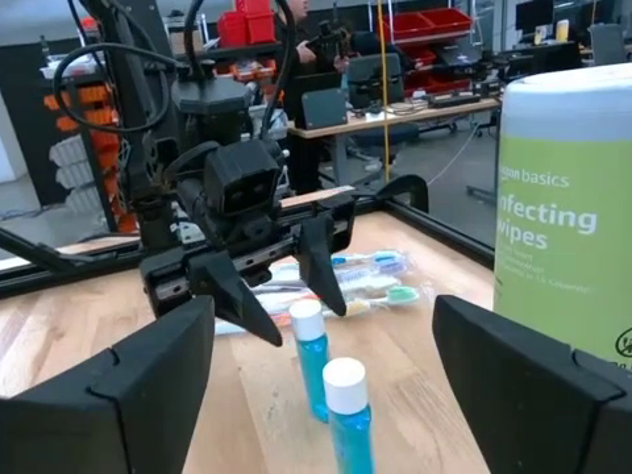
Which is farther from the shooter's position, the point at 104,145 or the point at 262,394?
the point at 104,145

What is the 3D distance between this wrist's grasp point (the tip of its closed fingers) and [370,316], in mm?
338

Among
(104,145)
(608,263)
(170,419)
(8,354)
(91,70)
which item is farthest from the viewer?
(104,145)

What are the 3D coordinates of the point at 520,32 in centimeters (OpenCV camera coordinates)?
(225.1, -226.6, 491.3)

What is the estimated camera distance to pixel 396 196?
0.739 metres

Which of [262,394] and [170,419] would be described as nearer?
[170,419]

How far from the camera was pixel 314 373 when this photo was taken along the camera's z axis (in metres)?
0.301

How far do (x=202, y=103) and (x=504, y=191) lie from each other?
0.757ft

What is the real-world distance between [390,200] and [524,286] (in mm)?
443

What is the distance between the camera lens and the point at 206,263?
0.300m

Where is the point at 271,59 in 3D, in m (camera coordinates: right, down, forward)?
(-0.226, -0.889, 2.134)

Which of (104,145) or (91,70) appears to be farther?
(104,145)

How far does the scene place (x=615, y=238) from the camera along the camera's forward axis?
25.3 centimetres

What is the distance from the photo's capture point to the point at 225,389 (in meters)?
0.355

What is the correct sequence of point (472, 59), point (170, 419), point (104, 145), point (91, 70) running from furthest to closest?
point (472, 59), point (104, 145), point (91, 70), point (170, 419)

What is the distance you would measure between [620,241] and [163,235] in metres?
0.545

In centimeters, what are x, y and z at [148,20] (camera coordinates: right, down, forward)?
(-17.2, -22.1, 42.2)

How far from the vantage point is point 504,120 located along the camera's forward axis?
0.938ft

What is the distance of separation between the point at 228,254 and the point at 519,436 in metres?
0.271

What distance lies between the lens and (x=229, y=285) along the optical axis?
0.984 ft

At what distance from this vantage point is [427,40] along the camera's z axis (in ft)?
12.072

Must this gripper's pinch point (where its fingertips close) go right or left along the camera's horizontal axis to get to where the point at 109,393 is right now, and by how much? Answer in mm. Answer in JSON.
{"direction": "left", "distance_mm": 30}

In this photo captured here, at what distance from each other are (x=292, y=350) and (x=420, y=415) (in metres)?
0.131

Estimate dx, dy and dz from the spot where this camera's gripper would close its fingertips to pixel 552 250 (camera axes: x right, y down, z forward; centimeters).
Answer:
(14.3, -1.1, 16.3)

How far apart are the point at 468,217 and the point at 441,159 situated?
3.910 feet

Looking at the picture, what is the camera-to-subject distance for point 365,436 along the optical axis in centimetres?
23.1

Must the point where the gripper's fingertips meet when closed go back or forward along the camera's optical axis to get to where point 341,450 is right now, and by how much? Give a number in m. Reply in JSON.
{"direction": "forward", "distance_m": 0.130}
